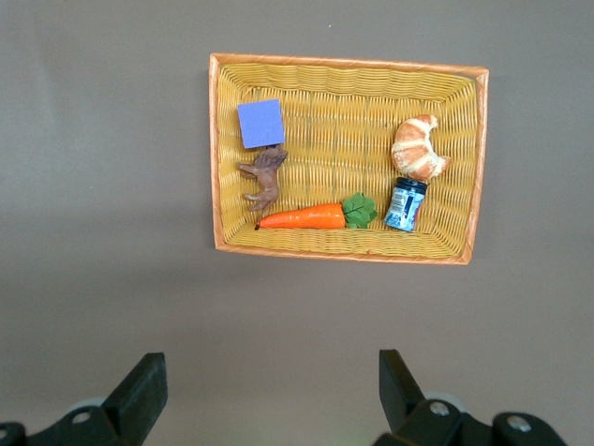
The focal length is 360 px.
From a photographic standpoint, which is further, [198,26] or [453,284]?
[453,284]

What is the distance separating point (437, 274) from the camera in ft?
1.996

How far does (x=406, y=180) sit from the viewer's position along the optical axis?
1.814 feet

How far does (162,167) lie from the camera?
23.20 inches

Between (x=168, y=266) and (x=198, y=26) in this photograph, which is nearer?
(x=198, y=26)

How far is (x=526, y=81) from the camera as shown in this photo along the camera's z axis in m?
0.559

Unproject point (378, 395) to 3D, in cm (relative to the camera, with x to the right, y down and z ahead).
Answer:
(14.4, 30.8, 64.0)

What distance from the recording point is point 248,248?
54.9 cm

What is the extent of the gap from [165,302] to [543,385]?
26.91 inches

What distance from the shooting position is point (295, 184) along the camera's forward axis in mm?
590

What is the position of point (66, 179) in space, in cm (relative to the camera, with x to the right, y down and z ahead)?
(-38.1, -7.2, 59.4)

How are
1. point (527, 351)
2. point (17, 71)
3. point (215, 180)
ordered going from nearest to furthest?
point (215, 180) → point (17, 71) → point (527, 351)

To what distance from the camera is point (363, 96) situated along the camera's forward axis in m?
0.561

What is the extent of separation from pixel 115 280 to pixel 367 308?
43.4 cm

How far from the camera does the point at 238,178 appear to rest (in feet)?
1.873

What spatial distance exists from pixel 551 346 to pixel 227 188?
2.022ft

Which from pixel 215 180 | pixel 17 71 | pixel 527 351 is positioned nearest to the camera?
pixel 215 180

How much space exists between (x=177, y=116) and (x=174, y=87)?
4.5cm

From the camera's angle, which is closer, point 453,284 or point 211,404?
point 453,284

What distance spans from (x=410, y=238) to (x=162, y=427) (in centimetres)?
56.0

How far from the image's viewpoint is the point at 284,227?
58.6cm

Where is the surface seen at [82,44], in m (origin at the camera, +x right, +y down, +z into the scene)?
(-0.333, -0.278, 0.561)

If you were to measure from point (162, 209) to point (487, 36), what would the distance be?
0.580m
